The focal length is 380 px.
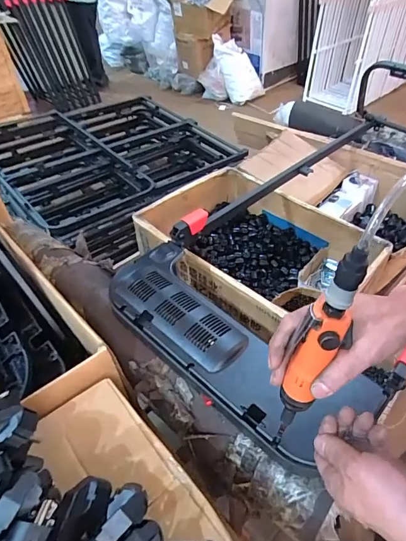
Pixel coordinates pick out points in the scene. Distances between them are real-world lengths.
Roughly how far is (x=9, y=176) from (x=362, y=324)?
1.914m

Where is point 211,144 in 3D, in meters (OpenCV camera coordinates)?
(0.062, -0.691, 2.073)

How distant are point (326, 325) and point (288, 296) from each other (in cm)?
52.1

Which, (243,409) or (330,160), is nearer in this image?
(243,409)

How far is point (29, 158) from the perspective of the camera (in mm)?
2261

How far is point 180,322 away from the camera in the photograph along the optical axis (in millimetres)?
601

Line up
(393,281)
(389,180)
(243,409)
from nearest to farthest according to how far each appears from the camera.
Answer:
(243,409), (393,281), (389,180)

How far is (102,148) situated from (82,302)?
4.795 ft

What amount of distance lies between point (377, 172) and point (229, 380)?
34.66 inches

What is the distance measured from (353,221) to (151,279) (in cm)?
70.5

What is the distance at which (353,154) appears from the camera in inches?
43.81

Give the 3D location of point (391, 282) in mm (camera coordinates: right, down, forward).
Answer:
(505, 31, 942)

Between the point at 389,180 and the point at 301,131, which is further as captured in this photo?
the point at 301,131

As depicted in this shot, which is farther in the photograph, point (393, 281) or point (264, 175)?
point (264, 175)

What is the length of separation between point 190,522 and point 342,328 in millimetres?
271

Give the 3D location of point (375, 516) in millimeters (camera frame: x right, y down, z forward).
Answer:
(162, 229, 333)

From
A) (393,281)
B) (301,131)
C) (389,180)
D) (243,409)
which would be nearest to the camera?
(243,409)

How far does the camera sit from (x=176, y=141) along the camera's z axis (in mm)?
2219

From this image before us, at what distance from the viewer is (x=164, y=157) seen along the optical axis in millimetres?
2293

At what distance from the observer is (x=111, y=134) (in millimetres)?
2529

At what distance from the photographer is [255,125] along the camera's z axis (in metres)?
1.317

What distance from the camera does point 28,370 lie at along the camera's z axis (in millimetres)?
566

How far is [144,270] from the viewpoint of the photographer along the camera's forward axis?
689mm
